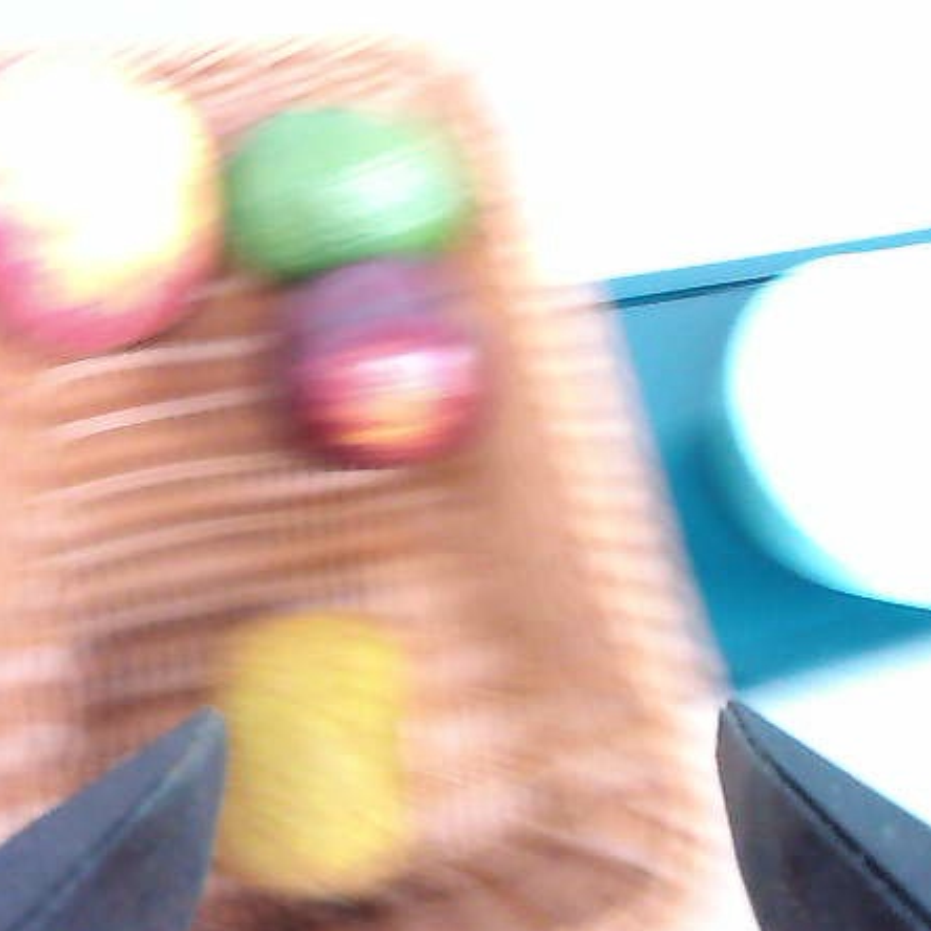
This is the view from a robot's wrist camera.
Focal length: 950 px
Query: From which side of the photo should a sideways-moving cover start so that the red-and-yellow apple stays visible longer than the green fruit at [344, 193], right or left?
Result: right
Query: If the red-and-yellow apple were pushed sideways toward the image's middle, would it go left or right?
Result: right
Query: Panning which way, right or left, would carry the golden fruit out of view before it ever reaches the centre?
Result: right
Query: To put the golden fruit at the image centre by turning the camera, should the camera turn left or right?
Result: left
